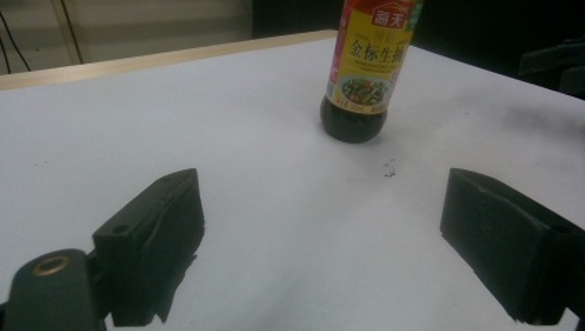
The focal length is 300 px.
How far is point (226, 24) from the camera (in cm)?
171.1
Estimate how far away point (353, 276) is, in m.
0.18
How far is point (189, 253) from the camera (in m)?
0.09
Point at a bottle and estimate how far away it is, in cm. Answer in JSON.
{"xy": [378, 21], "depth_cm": 22.3}
